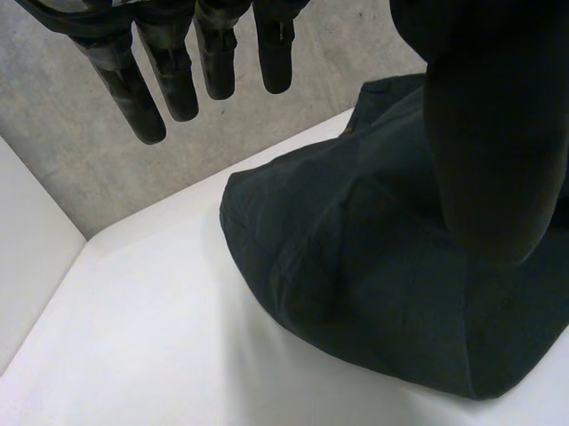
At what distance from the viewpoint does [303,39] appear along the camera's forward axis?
0.64 m

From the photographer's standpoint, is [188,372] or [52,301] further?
[52,301]

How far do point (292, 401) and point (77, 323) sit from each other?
32.1 centimetres

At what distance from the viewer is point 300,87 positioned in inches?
26.37

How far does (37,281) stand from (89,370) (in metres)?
0.22

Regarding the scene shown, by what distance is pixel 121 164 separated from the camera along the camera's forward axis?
65.6cm

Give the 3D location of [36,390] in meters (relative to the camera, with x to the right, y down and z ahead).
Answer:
(-0.263, 0.185, 0.365)

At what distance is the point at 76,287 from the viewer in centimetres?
51.6

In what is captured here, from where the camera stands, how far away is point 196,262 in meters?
0.46

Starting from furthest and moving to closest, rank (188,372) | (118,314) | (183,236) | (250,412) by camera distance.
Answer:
(183,236) > (118,314) > (188,372) > (250,412)

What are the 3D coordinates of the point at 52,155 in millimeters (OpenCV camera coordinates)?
(-420, -109, 624)

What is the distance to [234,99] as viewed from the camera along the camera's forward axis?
2.142 ft

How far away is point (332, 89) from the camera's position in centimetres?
68.4

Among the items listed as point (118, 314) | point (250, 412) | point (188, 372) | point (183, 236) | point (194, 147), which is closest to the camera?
point (250, 412)

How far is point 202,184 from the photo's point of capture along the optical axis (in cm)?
68.1

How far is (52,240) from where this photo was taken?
0.58 meters

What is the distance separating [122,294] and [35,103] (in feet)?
1.26

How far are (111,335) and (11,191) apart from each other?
0.33 m

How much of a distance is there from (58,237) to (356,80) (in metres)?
0.62

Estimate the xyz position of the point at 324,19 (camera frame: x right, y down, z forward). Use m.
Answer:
(0.070, -0.359, 0.630)

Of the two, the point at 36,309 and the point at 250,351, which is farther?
the point at 36,309

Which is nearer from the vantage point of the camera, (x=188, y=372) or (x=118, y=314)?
(x=188, y=372)
